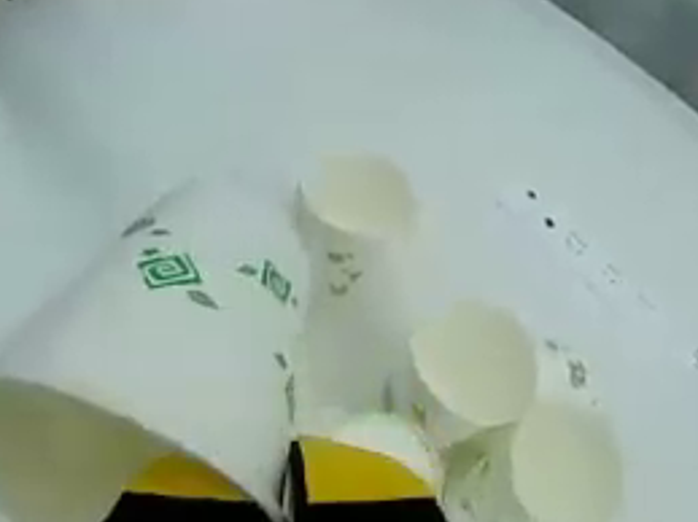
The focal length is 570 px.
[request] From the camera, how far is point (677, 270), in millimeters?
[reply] ~532 mm
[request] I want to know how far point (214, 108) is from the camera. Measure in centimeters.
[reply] ~44.4 cm
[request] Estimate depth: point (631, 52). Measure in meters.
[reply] ~0.884 m
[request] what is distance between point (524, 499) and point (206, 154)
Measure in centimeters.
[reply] ~31.7 cm
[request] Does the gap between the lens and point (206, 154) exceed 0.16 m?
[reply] yep
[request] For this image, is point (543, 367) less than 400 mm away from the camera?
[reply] yep
